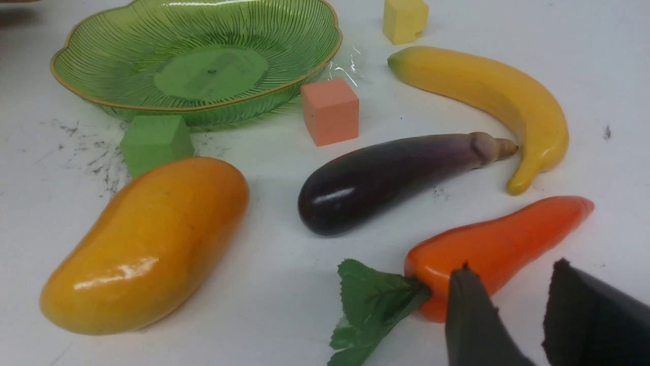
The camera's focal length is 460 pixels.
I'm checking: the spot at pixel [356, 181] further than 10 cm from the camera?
yes
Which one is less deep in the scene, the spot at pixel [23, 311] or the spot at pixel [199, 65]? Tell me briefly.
Going with the spot at pixel [23, 311].
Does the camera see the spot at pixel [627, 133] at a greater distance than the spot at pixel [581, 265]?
yes
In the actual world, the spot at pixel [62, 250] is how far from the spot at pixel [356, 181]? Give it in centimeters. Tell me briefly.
19 cm or so.
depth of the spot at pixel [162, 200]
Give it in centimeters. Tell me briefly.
24 cm.
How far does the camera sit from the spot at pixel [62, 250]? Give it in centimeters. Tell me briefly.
About 29 cm from the camera.
